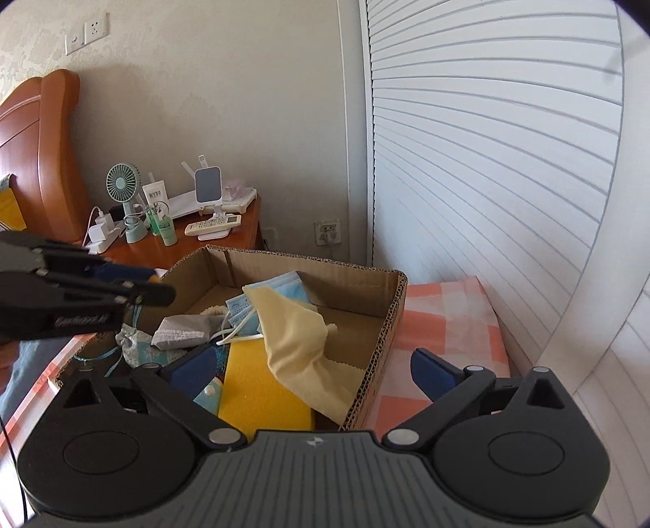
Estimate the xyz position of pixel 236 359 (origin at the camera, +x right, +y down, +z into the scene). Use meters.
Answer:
(-0.066, 0.067, 0.243)

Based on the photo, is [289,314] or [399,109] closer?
[289,314]

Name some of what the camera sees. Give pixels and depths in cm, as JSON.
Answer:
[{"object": "orange checked cloth", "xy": [447, 321], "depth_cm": 31.6}, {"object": "wooden nightstand", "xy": [178, 248], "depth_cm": 64.3}, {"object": "yellow sponge", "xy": [259, 389], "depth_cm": 21.7}, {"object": "cardboard box", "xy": [390, 321], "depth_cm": 23.1}, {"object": "white slatted wardrobe", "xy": [487, 162], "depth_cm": 30.6}, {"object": "pale yellow cloth", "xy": [296, 332], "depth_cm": 21.5}]

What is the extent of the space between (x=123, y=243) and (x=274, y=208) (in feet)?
1.55

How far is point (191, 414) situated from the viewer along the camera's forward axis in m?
0.06

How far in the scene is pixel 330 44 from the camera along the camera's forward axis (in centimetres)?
65.1

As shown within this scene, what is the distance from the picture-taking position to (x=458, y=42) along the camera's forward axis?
0.28m

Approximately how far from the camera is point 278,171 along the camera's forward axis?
2.834 feet

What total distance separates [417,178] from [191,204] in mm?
578

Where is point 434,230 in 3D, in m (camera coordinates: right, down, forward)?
(0.209, -0.085, 0.502)

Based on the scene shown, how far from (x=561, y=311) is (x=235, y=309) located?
0.33 m

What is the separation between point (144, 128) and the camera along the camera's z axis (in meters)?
0.72

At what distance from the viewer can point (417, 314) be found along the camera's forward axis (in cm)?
32.8

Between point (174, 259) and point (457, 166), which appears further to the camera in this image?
point (174, 259)

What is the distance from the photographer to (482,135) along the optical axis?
0.30 metres

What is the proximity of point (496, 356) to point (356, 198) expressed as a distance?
73.1cm

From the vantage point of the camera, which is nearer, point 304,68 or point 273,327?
point 273,327

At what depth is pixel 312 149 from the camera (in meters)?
0.83
